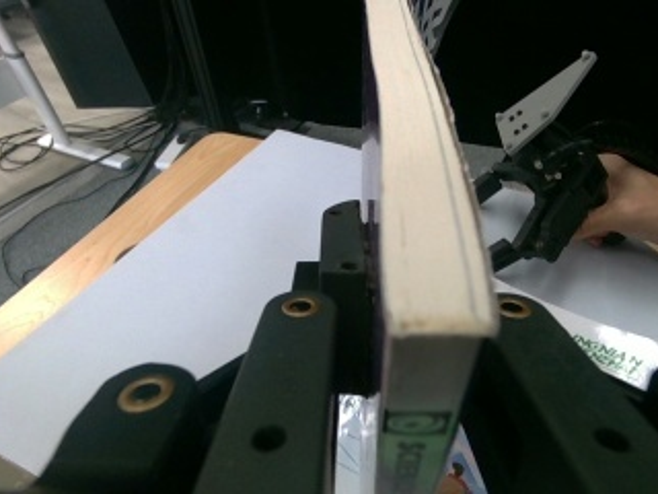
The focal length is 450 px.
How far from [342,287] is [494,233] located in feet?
1.27

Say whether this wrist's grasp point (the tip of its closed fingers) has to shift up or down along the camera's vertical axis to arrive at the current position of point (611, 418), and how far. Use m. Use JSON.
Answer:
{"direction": "down", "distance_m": 0.019}

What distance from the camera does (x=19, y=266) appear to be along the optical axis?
1.45m

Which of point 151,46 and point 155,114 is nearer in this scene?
point 151,46

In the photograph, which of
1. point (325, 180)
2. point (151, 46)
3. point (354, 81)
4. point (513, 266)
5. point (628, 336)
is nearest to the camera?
point (628, 336)

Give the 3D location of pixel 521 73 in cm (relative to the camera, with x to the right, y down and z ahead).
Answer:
(50.1, -45.3, 113.2)

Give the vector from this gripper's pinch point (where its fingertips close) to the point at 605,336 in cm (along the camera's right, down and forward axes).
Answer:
(18.6, 6.3, 20.2)

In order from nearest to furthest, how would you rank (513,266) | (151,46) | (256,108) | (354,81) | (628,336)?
(628,336), (513,266), (354,81), (151,46), (256,108)

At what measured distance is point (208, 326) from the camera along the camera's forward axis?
1.262 ft

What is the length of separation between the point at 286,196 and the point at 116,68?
1.57 m

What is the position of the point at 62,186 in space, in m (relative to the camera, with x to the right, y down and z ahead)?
(-1.019, -0.233, 1.753)

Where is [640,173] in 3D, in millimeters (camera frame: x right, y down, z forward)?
(254, -60, 349)

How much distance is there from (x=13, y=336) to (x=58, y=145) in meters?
1.79

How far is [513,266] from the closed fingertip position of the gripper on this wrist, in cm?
32.9

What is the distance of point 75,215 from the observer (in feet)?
5.32

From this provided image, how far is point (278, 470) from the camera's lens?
0.05 meters

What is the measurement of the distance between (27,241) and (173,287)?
1.41 m

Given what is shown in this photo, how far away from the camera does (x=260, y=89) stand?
5.588 ft

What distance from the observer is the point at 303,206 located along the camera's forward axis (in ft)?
1.60

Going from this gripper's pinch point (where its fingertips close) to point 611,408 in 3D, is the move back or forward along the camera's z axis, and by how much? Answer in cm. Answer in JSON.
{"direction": "back", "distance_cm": 5.9}

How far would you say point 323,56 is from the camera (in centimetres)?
144.4

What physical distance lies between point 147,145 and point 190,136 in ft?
0.60

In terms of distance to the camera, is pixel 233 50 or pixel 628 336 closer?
pixel 628 336

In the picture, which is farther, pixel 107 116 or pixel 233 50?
pixel 107 116

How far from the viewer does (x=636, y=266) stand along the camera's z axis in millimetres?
387

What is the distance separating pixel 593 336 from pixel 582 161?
13.3 centimetres

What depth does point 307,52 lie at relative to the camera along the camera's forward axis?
1.46 m
